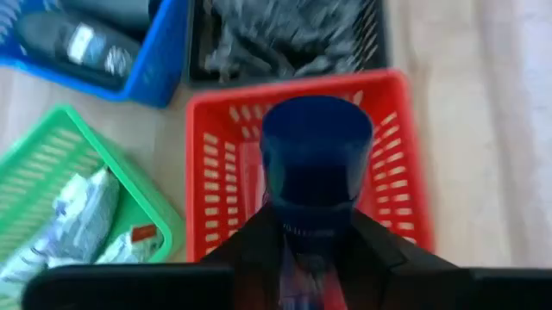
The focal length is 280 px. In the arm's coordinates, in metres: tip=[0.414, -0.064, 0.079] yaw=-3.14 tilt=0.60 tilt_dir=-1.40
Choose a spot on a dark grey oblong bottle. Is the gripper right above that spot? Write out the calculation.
Dark grey oblong bottle: pixel (316, 127)
Going straight down, the gripper lands at: (304, 206)
Error right in the image ≈ 0.005 m
Error up in the image ≈ 0.012 m
Image right, in the arm's axes = (cos(yaw), sin(yaw)) = (cos(-3.14), sin(-3.14)) = (-1.000, -0.002)
Image up, in the arm's axes = (-sin(yaw), cos(yaw)) = (0.002, -1.000)
Move = error right × image right + error up × image up = 0.005 × (-1.000, -0.002) + 0.012 × (0.002, -1.000) = (-0.005, -0.012) m
New position = tip + move = (0.414, -0.064) + (-0.005, -0.012) = (0.409, -0.076) m
Length of the move = √((-0.005)² + (-0.012)²) = 0.013 m
Lined up (within 0.02 m)? 0.013 < 0.02, so yes
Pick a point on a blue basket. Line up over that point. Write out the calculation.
Blue basket: pixel (153, 78)
Going straight down, the gripper lands at: (304, 206)
Error right in the image ≈ -0.097 m
Error up in the image ≈ 0.087 m
Image right, in the arm's axes = (cos(yaw), sin(yaw)) = (cos(-3.14), sin(-3.14)) = (-1.000, -0.002)
Image up, in the arm's axes = (-sin(yaw), cos(yaw)) = (0.002, -1.000)
Move = error right × image right + error up × image up = -0.097 × (-1.000, -0.002) + 0.087 × (0.002, -1.000) = (0.097, -0.087) m
New position = tip + move = (0.414, -0.064) + (0.097, -0.087) = (0.511, -0.151) m
Length of the move = √(0.097² + (-0.087)²) = 0.130 m
Lined up to begin with (within 0.02 m)? 0.130 ≥ 0.02, so no
